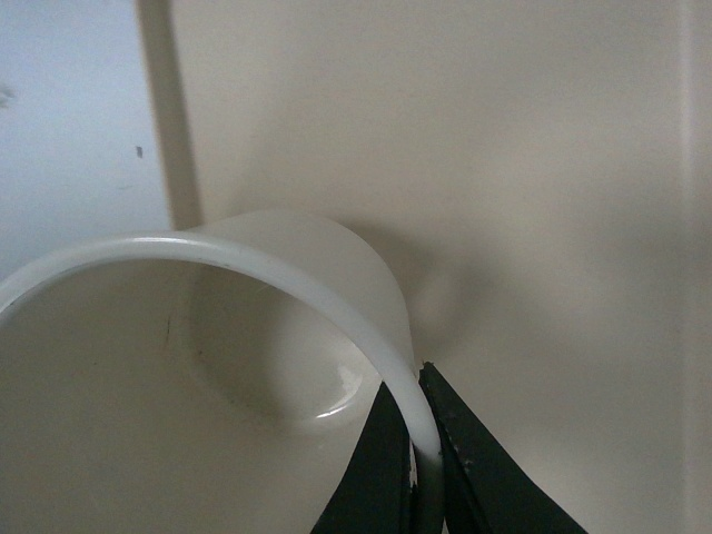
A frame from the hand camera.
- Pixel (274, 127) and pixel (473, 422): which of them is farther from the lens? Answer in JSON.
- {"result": "pixel (274, 127)"}
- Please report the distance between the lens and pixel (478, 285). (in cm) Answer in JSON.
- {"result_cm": 17.7}
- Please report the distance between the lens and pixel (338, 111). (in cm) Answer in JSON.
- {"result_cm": 17.0}
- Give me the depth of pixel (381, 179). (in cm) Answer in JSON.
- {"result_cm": 17.3}
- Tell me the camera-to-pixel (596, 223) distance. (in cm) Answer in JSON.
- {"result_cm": 17.3}
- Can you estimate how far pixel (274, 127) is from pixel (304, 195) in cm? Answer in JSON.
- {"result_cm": 2.9}
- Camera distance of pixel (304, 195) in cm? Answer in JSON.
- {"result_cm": 17.4}
